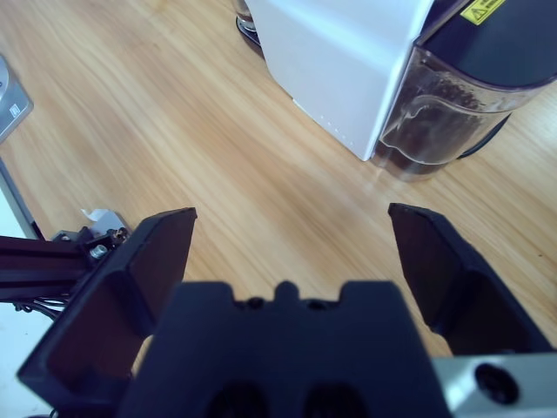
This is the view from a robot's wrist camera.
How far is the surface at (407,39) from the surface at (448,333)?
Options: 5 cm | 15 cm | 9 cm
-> 15 cm
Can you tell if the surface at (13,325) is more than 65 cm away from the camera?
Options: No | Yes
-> No
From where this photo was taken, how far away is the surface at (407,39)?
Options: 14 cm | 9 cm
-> 14 cm
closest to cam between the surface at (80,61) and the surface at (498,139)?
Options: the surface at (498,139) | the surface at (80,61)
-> the surface at (498,139)
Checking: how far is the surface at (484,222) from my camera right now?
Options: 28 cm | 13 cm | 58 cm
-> 28 cm
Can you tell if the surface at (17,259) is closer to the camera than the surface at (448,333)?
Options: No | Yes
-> No
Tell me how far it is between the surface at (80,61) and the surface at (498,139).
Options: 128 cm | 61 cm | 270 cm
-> 61 cm
